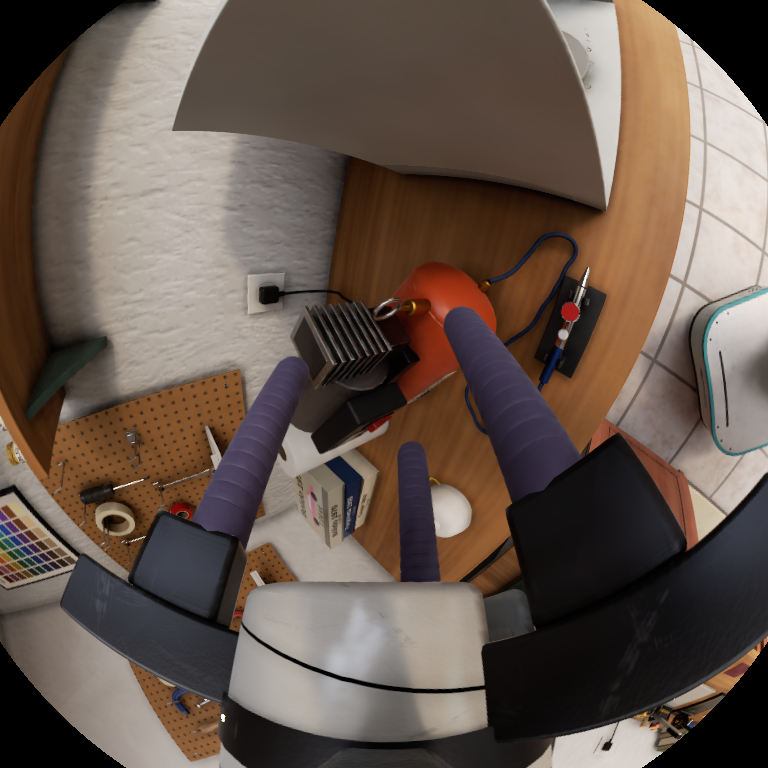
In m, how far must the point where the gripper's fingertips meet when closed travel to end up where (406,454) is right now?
0.04

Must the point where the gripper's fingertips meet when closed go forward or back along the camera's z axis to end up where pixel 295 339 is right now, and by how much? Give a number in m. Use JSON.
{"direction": "forward", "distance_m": 0.105}

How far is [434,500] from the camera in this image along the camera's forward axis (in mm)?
498

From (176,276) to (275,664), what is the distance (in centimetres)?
55.3

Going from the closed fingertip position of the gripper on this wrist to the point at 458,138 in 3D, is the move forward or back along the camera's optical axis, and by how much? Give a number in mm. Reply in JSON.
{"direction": "forward", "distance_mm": 43}

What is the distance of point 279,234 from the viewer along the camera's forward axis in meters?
0.48

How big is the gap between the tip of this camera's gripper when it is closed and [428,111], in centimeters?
21.5

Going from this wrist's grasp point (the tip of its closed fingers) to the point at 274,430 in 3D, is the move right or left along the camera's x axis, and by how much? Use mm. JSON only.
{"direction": "left", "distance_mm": 39}

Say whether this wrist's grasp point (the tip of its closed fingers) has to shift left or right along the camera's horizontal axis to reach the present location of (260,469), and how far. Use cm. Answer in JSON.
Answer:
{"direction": "left", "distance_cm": 3.9}

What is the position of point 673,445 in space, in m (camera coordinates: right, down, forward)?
(1.201, 0.255, 0.685)

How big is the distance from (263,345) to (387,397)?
417mm

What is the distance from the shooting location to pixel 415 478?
0.440 feet

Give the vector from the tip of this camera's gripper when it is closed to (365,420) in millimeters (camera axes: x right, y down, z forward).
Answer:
(-20, 37, 131)

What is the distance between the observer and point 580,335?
0.932ft

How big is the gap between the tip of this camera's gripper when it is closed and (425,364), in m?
0.19

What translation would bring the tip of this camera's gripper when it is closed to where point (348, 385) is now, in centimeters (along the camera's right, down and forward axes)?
(-3.6, 0.2, 12.7)

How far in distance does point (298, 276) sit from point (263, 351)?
0.619 ft

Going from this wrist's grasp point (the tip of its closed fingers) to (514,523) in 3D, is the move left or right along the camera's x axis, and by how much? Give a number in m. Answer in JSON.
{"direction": "right", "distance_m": 0.020}

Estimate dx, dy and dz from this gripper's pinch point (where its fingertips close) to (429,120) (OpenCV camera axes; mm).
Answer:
(36, -222, 18)

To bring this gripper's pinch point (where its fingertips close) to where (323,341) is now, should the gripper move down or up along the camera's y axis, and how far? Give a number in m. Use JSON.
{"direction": "up", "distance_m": 0.033}
